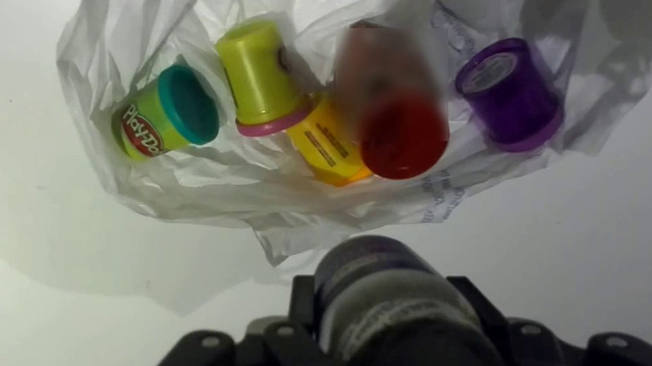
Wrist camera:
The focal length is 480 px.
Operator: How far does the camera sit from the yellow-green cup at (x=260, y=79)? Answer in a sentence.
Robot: It's 0.274 m away.
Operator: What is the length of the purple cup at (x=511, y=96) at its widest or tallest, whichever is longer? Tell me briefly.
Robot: Probably 0.063 m.
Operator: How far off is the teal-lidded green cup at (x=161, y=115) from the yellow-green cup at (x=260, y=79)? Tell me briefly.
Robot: ~0.063 m
